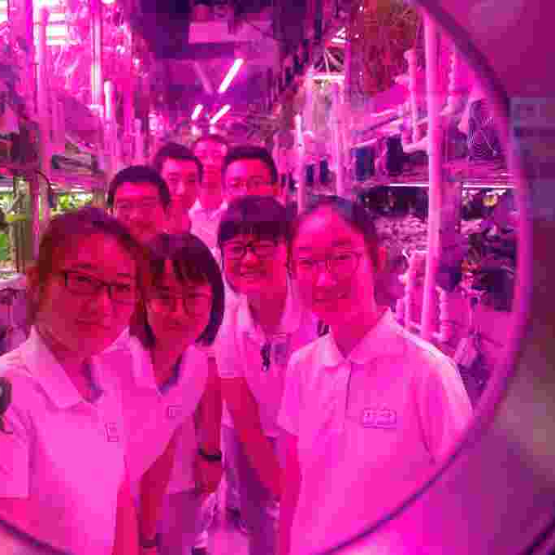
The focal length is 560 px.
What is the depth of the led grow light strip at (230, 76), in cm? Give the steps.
Edges: (241, 58), (220, 94)
True size ≈ 10.7 cm
Size in pixels = √((241 − 220)² + (94 − 58)²) = 42 px
Distance from the camera = focal length × true size ÷ size in pixels = 560 × 10.7 ÷ 42 = 142.7 cm
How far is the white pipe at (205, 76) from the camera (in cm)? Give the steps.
Edges: (195, 62), (212, 93)
True size ≈ 8.9 cm
Size in pixels = √((212 − 195)² + (93 − 62)²) = 35 px
Distance from the camera = focal length × true size ÷ size in pixels = 560 × 8.9 ÷ 35 = 142.4 cm
